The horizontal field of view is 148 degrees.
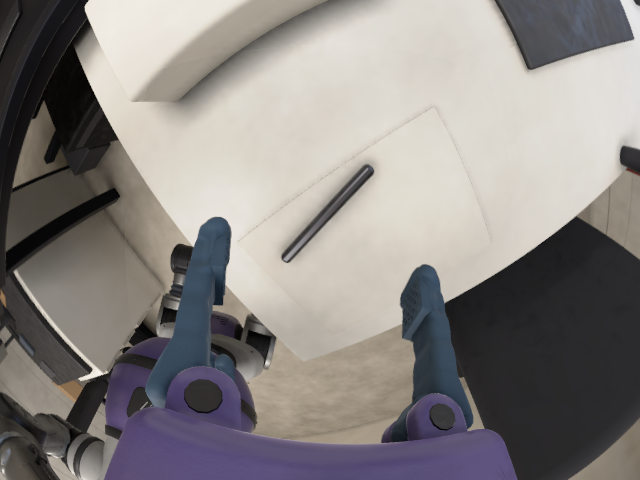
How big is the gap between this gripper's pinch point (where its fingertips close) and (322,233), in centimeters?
17.5

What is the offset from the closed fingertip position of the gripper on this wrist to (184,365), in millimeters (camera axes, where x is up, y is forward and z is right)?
(-20, -82, -37)

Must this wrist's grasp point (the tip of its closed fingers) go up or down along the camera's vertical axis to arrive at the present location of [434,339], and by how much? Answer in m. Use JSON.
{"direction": "down", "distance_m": 0.027}

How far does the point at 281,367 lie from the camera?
1.676 m

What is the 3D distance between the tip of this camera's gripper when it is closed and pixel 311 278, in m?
0.209

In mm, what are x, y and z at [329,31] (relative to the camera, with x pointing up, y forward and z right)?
(227, 203, 10)

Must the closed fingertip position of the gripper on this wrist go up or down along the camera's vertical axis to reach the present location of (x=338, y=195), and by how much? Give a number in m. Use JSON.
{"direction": "up", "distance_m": 0.063}

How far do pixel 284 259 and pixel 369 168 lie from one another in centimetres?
15.1

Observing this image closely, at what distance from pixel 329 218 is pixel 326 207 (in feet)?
0.044

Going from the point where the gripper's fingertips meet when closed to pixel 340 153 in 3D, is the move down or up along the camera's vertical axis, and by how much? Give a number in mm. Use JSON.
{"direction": "up", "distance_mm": 110}

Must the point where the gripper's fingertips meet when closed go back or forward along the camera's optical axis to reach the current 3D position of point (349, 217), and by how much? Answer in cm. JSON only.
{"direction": "forward", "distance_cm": 16.4}

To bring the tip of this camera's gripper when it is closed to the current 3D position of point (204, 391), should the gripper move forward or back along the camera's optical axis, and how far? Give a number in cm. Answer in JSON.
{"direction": "back", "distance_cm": 8.9}

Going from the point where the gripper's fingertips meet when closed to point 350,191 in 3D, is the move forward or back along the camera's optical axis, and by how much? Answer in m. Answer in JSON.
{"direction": "forward", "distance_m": 0.134}

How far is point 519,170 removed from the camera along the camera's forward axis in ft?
0.870

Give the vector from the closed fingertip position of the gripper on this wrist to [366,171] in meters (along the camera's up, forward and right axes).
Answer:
(0.087, 0.124, 0.049)

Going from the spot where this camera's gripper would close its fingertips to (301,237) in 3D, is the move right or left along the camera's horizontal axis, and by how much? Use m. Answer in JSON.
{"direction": "left", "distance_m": 0.024}

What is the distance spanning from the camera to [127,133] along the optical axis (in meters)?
0.245

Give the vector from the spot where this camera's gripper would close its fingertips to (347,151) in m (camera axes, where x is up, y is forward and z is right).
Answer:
(0.112, 0.131, 0.030)

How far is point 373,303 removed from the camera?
361 mm
